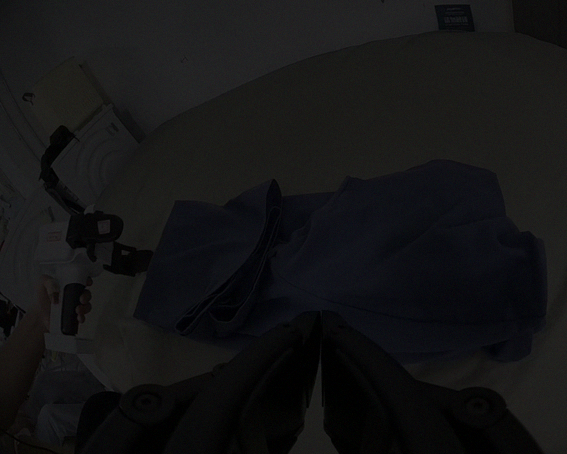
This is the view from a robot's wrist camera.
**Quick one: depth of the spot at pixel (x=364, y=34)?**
67 cm.

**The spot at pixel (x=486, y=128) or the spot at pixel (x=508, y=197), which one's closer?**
The spot at pixel (x=508, y=197).

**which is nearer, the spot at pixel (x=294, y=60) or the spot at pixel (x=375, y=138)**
The spot at pixel (x=375, y=138).

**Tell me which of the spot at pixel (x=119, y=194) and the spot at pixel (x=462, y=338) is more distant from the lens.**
The spot at pixel (x=119, y=194).

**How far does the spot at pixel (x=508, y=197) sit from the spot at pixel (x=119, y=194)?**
100 cm.

